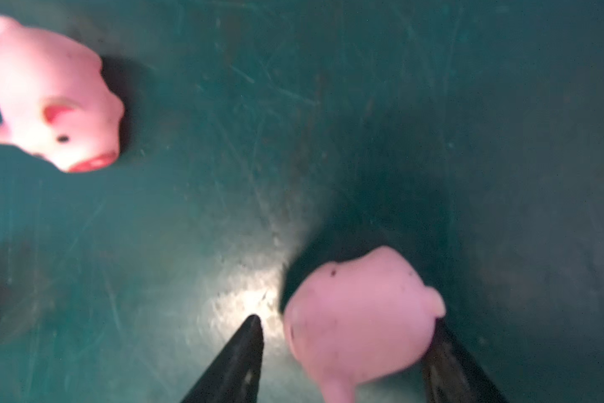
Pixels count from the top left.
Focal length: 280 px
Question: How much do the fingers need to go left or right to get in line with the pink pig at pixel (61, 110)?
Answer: 8.7 cm left

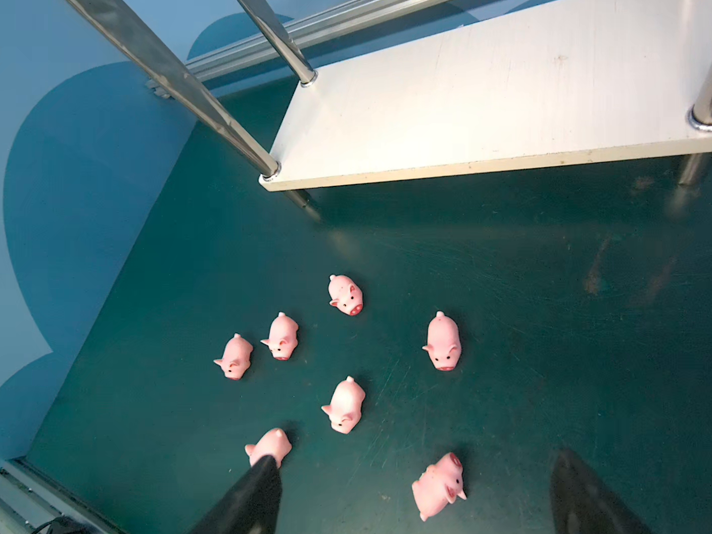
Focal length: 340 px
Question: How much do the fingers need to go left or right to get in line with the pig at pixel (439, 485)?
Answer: 2.8 cm right

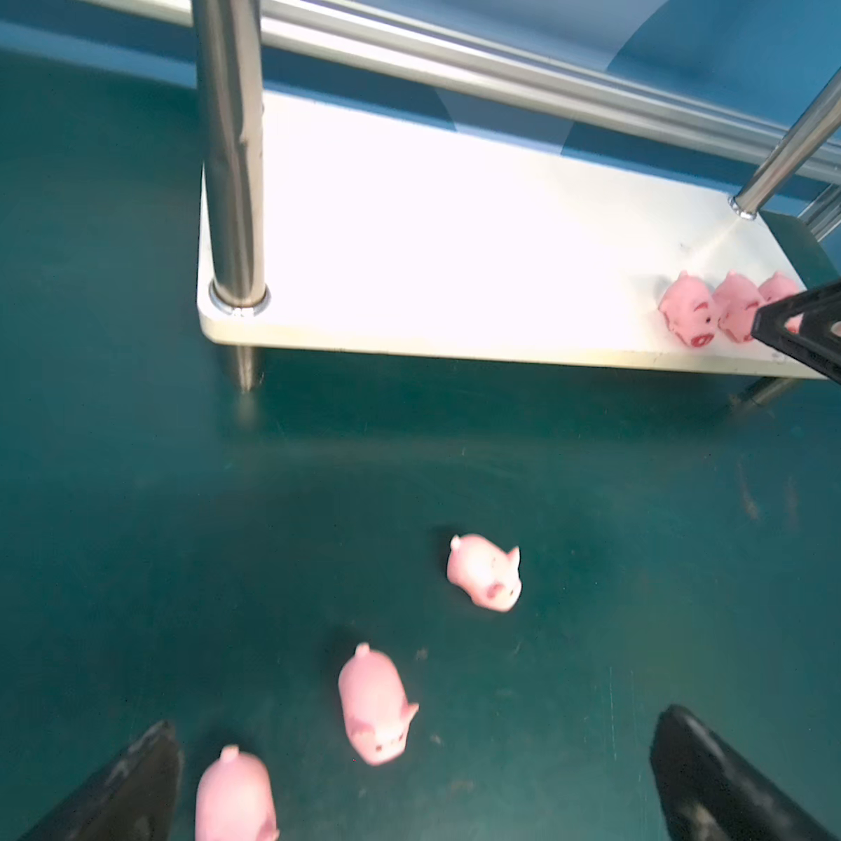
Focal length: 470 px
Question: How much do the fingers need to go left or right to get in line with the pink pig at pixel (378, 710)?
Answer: 1.4 cm left

